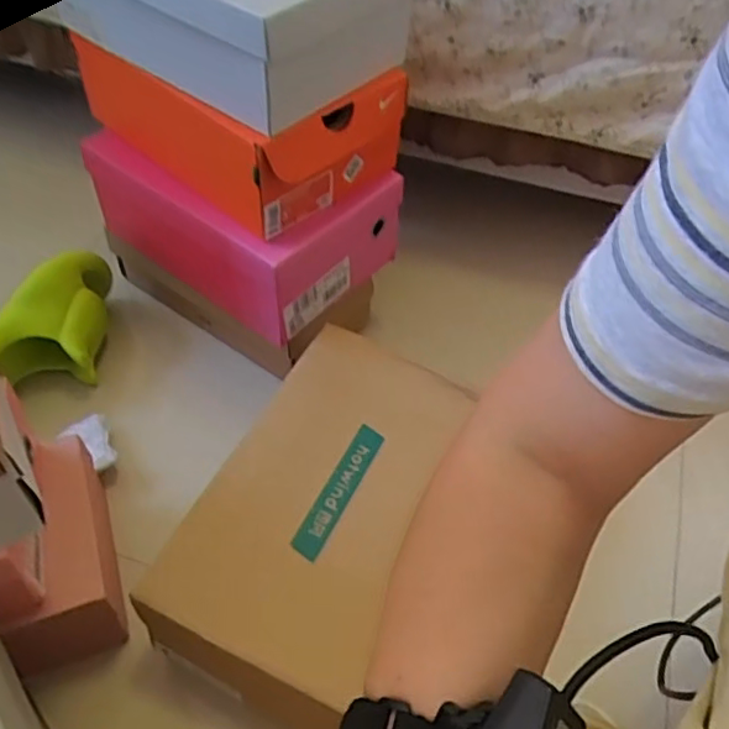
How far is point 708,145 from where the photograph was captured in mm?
215

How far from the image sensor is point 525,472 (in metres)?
0.292

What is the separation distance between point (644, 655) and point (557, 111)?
0.567m

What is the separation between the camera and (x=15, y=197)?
3.323ft

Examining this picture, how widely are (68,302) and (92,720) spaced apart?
0.418 m

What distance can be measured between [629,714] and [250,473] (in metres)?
0.409

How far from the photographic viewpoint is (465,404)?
2.234 ft

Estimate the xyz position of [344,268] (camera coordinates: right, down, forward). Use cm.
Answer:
(-2.2, -10.3, 75.5)

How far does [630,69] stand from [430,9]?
225 millimetres

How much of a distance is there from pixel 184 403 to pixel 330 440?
0.797 feet

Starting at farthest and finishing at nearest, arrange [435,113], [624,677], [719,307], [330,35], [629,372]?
[435,113] → [624,677] → [330,35] → [629,372] → [719,307]

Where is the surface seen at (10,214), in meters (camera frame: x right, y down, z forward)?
(-0.510, -0.216, 1.010)

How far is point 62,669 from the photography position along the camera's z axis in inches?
23.87

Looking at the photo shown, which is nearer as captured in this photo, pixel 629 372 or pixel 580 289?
pixel 629 372

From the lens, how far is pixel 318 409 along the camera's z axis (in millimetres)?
655

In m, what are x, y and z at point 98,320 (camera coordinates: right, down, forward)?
(-0.310, -0.051, 0.817)

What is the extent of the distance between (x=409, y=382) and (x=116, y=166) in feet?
1.252

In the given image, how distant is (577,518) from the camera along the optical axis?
0.991ft

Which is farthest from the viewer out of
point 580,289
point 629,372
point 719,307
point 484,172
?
point 484,172

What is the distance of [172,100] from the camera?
0.598m

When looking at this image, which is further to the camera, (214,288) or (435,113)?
(435,113)

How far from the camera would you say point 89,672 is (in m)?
0.613

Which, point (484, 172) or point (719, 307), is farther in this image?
point (484, 172)
